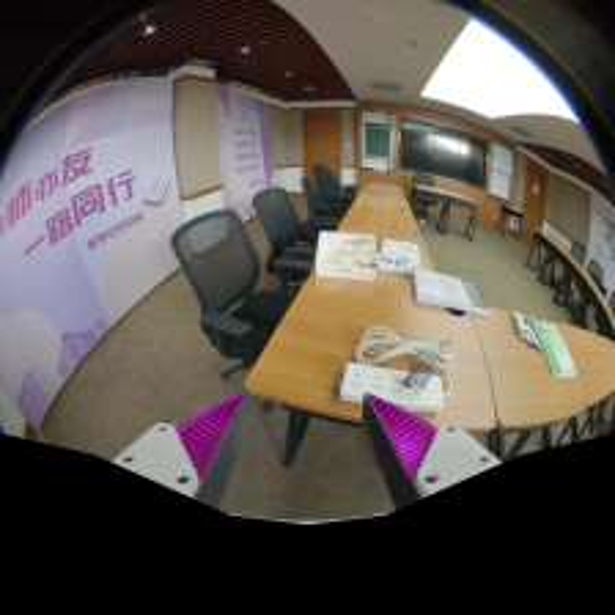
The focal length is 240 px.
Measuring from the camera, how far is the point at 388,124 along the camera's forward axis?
4.002 metres

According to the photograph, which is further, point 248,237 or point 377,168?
point 377,168

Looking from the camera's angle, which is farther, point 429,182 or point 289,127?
point 289,127

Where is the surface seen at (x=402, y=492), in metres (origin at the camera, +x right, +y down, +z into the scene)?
(0.036, 0.071, 0.065)

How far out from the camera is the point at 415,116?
362.7cm

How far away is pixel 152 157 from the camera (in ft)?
5.140

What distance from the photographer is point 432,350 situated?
504mm

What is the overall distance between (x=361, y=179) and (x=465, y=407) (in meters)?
5.677

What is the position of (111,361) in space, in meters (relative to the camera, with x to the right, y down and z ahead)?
(-1.549, 0.429, 1.361)

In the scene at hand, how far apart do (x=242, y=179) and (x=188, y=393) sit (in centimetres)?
335.1

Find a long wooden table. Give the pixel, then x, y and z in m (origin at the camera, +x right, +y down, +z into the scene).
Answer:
(330, 336), at (0.059, 0.077, 0.618)

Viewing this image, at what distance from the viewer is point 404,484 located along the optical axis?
65 millimetres

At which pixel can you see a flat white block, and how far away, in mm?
(393, 385), 453 mm

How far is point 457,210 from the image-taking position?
174.98 inches

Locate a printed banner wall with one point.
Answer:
[97,221]

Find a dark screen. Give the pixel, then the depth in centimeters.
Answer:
(440, 152), 396.2 centimeters

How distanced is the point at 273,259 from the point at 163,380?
3.571 ft

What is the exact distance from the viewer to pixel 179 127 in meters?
1.636

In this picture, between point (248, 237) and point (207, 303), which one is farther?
point (248, 237)

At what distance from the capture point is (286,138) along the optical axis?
15.252 ft

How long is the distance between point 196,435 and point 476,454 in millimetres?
123

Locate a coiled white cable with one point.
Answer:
(407, 352)
